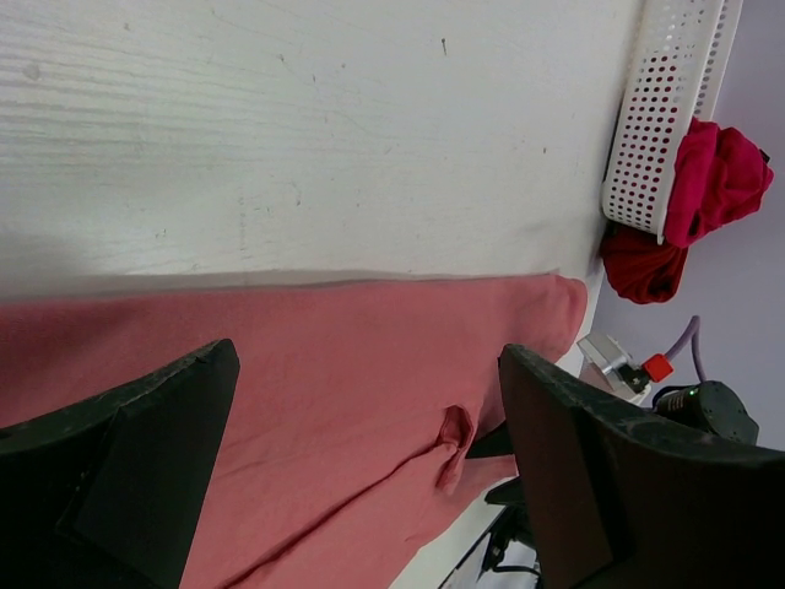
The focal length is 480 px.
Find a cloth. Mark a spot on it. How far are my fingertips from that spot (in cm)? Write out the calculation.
Where the fingertips would meet: pixel (365, 353), depth ≈ 14.9 cm
Cloth: pixel (724, 174), depth ≈ 57.3 cm
Ahead = object depth − fingertip depth = 57.3 − 14.9 = 42.4 cm
Right of the fingertips ≈ 41.6 cm
Down from the fingertips ≈ -16.6 cm
Straight-line distance = √(ahead² + right² + down²) = √(42.4² + 41.6² + (-16.6)²) = 61.7 cm
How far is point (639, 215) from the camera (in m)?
0.626
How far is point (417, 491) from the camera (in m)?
0.403
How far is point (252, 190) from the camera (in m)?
0.203
